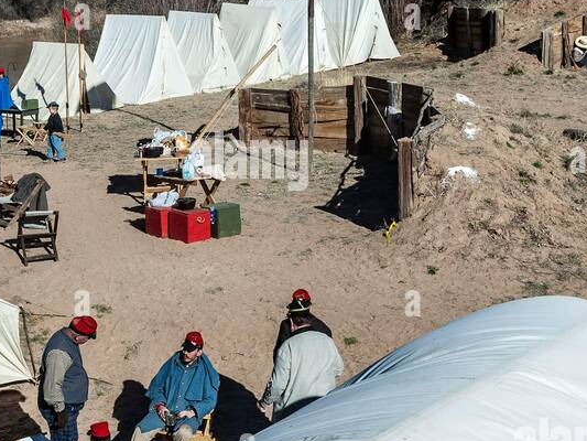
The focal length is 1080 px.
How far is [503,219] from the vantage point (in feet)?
47.0

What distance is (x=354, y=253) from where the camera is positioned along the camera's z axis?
14.4 metres

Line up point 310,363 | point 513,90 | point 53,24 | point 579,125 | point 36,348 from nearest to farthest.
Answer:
point 310,363 → point 36,348 → point 579,125 → point 513,90 → point 53,24

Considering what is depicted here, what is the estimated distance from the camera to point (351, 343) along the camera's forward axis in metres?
11.9

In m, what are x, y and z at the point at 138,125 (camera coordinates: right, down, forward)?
(-3.49, -2.14, 24.17)

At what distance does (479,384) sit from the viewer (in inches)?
255

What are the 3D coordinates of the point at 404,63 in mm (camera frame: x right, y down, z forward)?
(3128, -4430, 30703)

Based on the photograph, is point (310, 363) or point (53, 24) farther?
point (53, 24)

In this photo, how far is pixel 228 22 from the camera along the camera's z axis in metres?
30.1

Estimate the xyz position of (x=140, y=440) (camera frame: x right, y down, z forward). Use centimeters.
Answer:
(-122, 175, 859)

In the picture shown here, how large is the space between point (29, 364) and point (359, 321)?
12.1 feet

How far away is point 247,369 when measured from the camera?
1137 centimetres

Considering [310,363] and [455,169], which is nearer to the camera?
[310,363]

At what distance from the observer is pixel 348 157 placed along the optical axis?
19393mm

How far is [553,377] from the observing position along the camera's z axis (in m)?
6.58

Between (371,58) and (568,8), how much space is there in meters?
5.76

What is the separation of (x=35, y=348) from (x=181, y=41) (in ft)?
57.9

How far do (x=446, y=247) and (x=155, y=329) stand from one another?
4045 mm

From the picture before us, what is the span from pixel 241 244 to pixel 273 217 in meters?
1.26

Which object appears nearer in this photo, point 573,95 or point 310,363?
point 310,363

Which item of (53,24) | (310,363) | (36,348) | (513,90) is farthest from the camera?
(53,24)

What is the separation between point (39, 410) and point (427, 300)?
4763 mm

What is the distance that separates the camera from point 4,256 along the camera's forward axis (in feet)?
48.8
